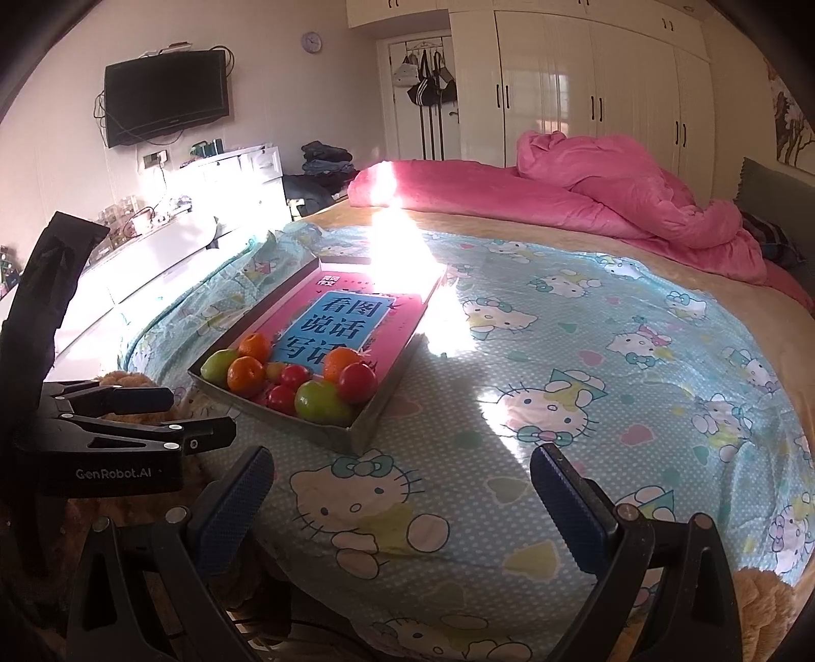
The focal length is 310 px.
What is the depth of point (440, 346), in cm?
34.8
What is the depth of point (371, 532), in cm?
20.0
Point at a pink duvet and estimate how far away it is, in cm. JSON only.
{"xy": [606, 187], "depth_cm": 61.8}
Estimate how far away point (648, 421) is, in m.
0.23
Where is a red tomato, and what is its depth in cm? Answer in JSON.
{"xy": [357, 382], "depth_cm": 24.0}
